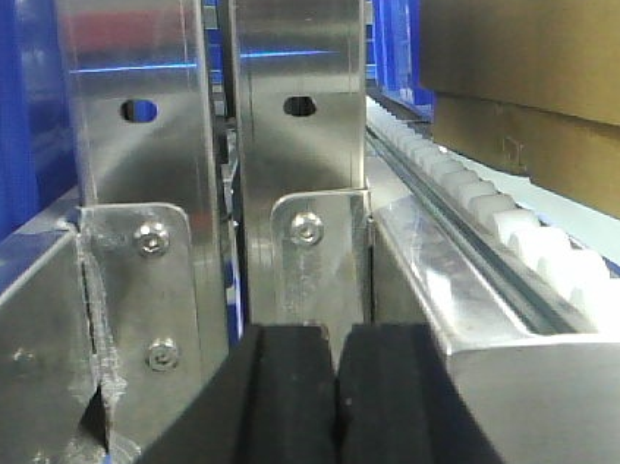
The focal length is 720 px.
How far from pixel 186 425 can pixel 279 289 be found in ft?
0.647

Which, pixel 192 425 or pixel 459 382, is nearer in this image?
pixel 192 425

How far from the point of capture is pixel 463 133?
0.550 meters

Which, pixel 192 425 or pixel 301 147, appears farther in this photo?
pixel 301 147

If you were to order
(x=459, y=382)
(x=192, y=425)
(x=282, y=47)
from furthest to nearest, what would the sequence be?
(x=282, y=47), (x=459, y=382), (x=192, y=425)

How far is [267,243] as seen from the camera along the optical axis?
0.272 m

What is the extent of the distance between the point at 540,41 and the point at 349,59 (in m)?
0.181

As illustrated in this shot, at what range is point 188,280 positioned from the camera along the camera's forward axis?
0.271 metres

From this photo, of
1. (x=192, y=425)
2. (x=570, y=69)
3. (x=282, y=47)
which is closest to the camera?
(x=192, y=425)

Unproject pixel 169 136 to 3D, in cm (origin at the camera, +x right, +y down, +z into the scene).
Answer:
(-4.9, -3.3, 24.9)

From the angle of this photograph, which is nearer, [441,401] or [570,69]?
[441,401]

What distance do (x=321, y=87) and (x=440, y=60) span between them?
339 millimetres

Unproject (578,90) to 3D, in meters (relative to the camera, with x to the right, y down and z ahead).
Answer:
(0.132, -0.070, 0.350)

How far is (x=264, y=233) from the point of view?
27.0 centimetres

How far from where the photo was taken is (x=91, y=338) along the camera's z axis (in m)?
0.279

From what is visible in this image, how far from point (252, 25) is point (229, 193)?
6.9 cm

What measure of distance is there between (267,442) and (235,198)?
0.205 metres

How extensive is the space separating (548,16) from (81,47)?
249 mm

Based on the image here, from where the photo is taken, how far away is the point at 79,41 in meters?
0.232

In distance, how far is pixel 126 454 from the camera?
29.3 cm

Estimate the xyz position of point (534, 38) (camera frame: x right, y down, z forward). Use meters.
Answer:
(0.124, -0.107, 0.390)

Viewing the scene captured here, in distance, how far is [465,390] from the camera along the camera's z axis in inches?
4.90

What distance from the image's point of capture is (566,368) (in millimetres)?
137
